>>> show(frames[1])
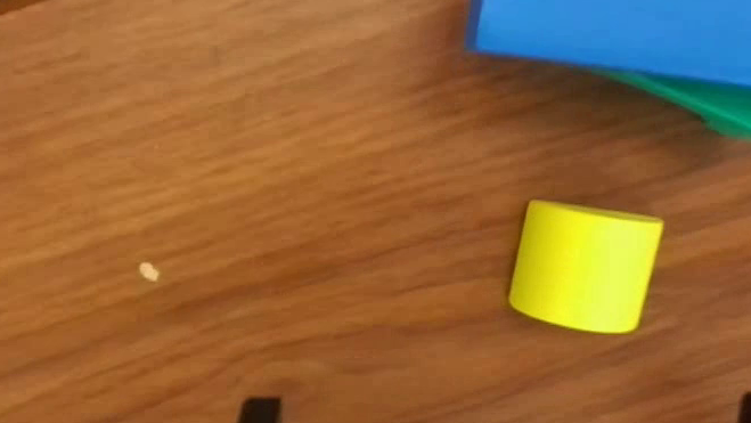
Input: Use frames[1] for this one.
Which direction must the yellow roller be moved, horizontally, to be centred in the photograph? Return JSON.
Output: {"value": "left"}
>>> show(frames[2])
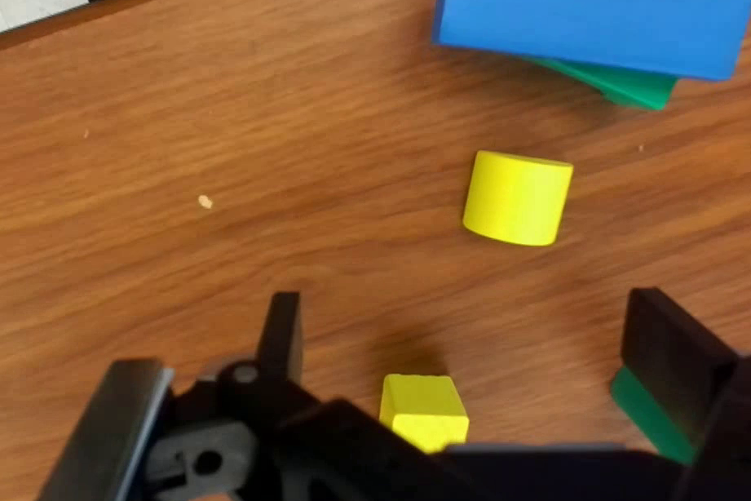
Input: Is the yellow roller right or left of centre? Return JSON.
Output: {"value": "right"}
